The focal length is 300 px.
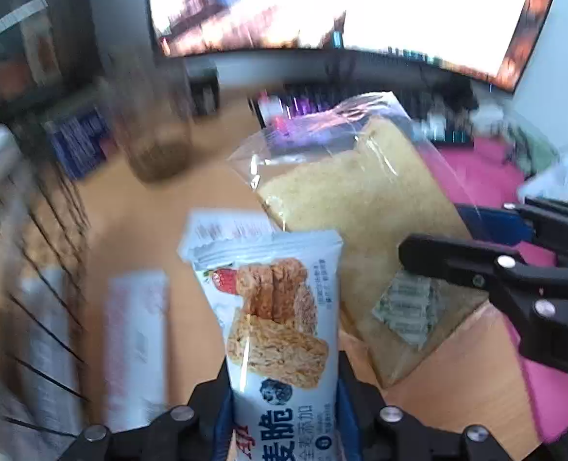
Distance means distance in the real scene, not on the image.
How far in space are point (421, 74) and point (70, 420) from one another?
69.9 centimetres

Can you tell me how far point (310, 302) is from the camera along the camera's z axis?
0.102 metres

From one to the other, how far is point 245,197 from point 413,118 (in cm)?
26.4

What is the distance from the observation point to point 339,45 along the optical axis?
306mm

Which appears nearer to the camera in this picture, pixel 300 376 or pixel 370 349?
pixel 300 376

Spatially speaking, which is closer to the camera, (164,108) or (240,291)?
(240,291)

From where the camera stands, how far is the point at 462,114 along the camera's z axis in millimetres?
456

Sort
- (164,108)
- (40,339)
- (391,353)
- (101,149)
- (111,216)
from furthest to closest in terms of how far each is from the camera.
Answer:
(101,149)
(111,216)
(164,108)
(40,339)
(391,353)

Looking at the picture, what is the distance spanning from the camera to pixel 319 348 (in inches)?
3.78

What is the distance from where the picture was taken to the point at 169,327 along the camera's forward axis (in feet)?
0.662

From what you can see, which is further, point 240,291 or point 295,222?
point 295,222

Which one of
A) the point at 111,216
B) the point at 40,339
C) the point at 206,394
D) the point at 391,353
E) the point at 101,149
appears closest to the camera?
the point at 206,394

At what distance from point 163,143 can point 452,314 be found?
0.876 ft

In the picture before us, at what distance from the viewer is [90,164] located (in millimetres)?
297

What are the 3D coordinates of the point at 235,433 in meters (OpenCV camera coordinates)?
(-0.017, 0.069, 0.085)

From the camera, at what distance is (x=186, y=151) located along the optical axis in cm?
29.1

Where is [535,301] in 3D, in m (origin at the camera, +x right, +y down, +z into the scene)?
(0.083, 0.019, 0.069)

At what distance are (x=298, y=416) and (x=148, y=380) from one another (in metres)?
0.130

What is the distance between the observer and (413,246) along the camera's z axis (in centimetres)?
11.9

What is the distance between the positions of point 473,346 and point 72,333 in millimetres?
338

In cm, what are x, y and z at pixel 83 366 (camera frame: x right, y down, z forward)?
(-15.6, 9.8, 17.3)

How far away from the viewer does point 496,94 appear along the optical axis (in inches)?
17.16

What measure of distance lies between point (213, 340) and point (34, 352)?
5.47 inches
